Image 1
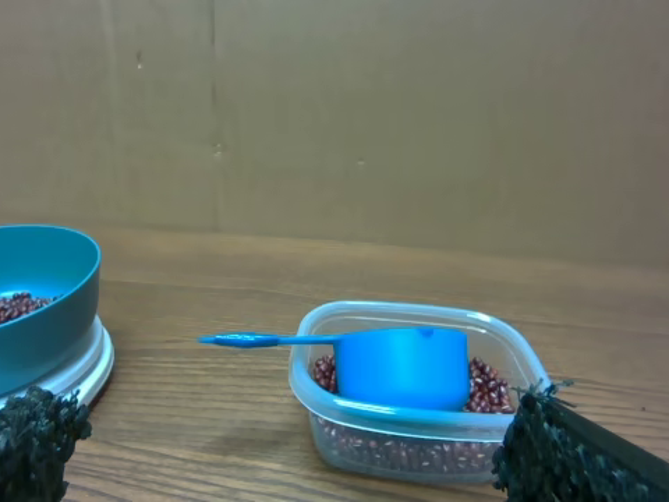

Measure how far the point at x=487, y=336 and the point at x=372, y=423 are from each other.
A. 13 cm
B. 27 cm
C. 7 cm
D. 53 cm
A
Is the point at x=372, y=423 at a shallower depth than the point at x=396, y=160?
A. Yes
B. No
A
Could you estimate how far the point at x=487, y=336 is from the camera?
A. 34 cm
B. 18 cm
A
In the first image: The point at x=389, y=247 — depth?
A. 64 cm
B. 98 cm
A
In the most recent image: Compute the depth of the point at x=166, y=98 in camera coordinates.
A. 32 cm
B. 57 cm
B
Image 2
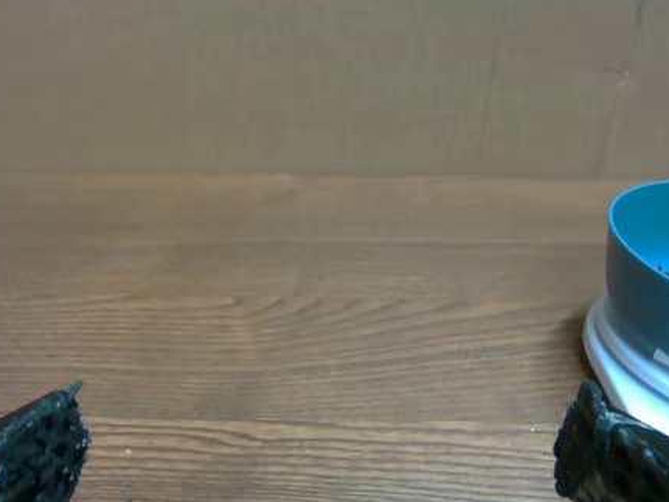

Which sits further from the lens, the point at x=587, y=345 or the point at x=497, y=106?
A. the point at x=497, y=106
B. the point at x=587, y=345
A
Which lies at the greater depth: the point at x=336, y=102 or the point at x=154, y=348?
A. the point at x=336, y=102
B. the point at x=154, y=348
A
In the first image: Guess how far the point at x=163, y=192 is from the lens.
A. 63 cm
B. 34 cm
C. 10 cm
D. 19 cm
A
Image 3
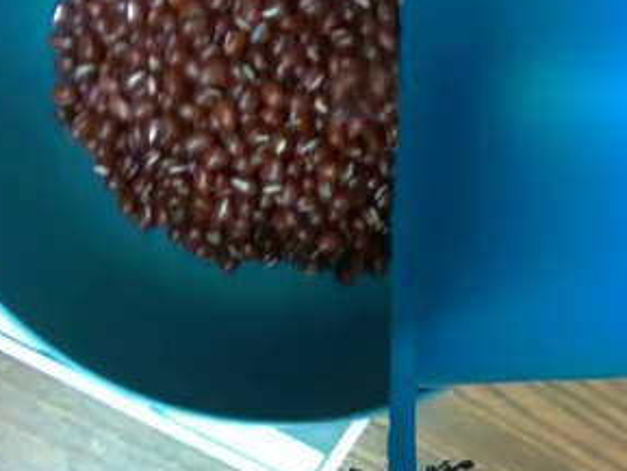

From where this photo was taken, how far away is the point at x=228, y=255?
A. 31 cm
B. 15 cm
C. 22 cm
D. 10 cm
C
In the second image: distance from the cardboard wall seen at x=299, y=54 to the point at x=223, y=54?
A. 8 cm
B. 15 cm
A
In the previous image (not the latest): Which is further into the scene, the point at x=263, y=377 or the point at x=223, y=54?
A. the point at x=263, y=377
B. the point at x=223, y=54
B
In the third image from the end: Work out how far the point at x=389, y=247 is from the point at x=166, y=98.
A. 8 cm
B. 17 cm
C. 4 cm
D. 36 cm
D
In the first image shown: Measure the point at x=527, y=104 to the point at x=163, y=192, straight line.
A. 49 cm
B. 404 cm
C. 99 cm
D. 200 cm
A
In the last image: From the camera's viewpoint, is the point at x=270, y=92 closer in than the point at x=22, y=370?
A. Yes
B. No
A
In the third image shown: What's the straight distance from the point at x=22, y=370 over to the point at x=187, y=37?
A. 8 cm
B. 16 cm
B
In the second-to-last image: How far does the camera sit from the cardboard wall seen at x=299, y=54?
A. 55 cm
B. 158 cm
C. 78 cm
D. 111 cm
A
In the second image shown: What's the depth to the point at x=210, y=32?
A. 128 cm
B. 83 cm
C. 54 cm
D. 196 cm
C
